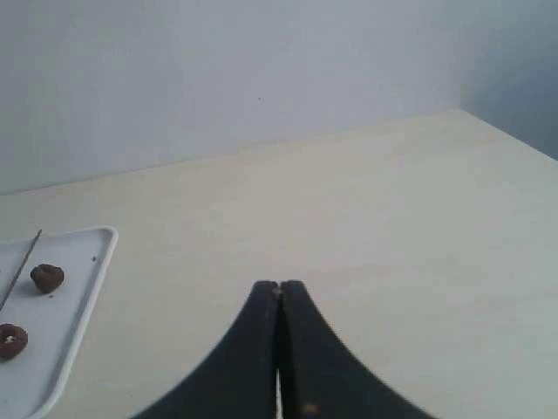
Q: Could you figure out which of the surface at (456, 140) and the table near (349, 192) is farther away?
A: The surface at (456, 140).
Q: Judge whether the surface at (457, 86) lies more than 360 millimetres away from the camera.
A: Yep.
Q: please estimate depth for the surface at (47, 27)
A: 574 millimetres.
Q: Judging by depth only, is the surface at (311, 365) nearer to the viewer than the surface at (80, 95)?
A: Yep.
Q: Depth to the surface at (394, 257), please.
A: 427 millimetres.
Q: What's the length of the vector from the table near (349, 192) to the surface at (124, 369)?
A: 325 millimetres.
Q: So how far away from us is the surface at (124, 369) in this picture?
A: 344 millimetres.
